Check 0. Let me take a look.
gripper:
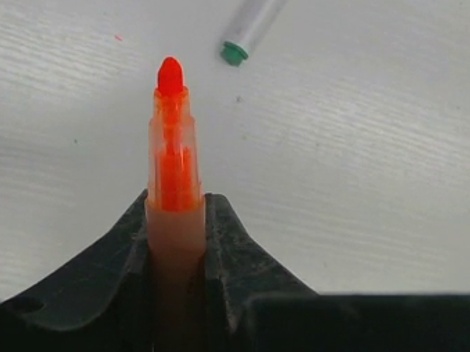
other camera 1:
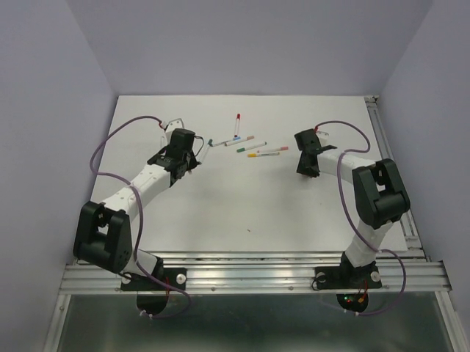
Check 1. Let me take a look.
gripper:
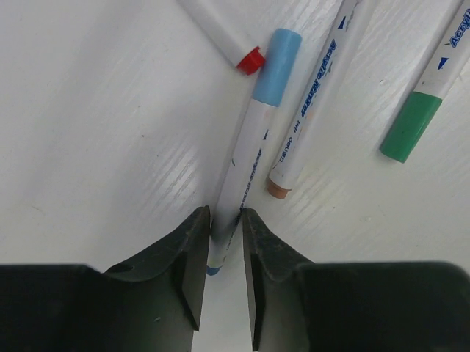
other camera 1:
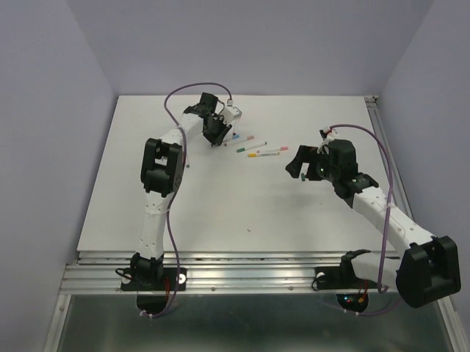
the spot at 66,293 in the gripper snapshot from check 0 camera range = 79 millimetres
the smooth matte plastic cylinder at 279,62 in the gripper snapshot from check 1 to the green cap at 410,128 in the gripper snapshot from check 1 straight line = 64 millimetres
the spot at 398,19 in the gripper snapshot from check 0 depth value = 265 millimetres
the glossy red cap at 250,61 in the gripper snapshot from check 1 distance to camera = 119 millimetres
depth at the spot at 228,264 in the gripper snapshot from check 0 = 93 millimetres
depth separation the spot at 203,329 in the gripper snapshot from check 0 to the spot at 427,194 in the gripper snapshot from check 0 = 172 millimetres
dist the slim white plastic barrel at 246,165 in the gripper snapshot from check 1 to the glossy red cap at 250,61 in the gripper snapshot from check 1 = 46 millimetres
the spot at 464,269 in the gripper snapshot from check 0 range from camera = 291 millimetres
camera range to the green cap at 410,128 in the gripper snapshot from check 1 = 126 millimetres
